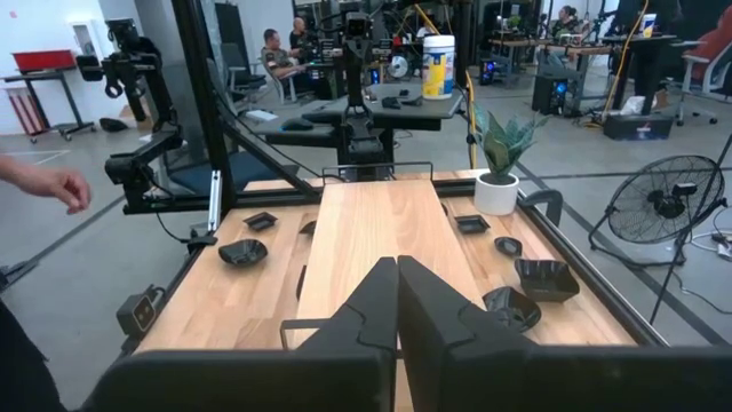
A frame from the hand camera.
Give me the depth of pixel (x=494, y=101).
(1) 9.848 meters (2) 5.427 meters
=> 2
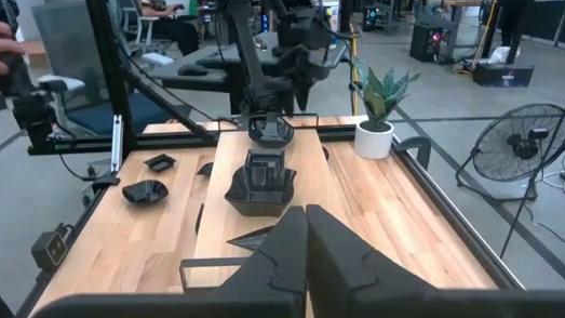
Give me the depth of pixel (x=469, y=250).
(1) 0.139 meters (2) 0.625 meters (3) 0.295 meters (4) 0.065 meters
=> 2
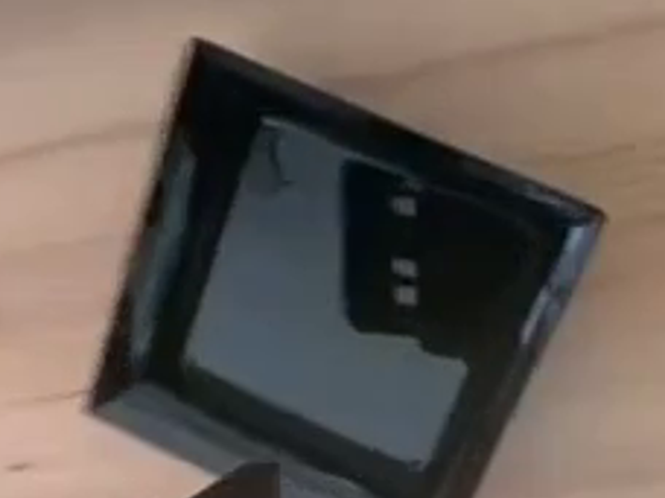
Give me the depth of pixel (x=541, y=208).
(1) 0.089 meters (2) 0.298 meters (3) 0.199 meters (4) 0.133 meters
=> 4
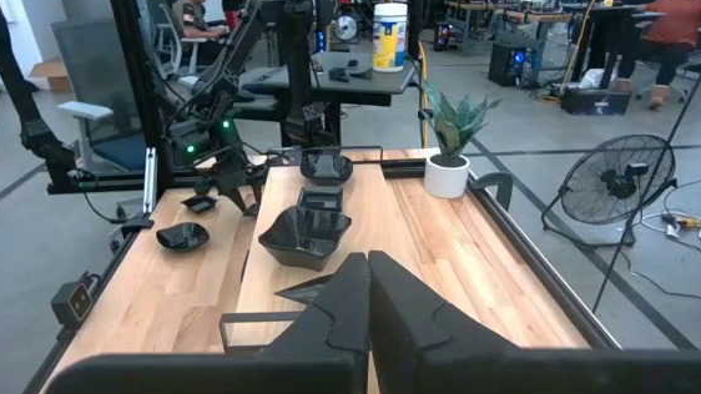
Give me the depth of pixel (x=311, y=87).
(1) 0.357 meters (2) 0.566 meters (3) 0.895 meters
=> 3
